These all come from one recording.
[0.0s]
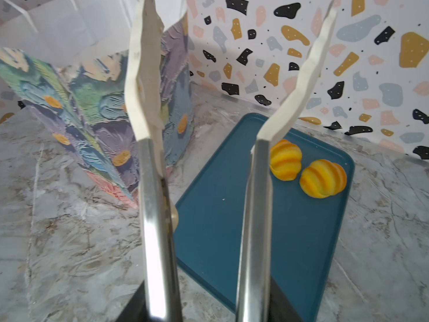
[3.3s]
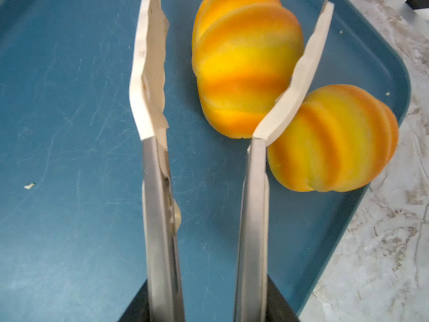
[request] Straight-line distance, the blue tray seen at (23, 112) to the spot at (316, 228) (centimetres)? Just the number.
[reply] 22.3
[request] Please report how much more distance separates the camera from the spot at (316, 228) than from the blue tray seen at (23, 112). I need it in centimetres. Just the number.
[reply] 4.4
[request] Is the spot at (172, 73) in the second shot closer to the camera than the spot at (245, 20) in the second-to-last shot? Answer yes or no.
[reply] Yes
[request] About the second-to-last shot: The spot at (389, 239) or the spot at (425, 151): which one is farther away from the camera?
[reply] spot at (425, 151)
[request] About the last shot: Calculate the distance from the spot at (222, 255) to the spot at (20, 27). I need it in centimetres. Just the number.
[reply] 19.3
